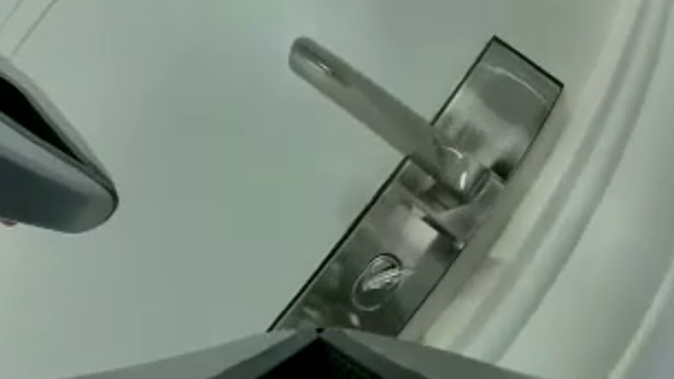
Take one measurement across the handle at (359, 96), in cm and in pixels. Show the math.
True span ≈ 11.1 cm
Opposite edges: (292, 47), (456, 168)
Span in pixels = √((456 - 292)² + (168 - 47)²) = 204 px
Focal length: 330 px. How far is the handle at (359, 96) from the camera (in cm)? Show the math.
Depth = focal length × true span / span in pixels = 330 × 11.1 / 204 = 18.0 cm
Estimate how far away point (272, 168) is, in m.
0.243
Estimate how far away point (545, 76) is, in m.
0.223
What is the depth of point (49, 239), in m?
0.257
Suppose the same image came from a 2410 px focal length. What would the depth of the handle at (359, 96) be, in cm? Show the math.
Depth = focal length × true span / span in pixels = 2410 × 11.1 / 204 = 131.1 cm
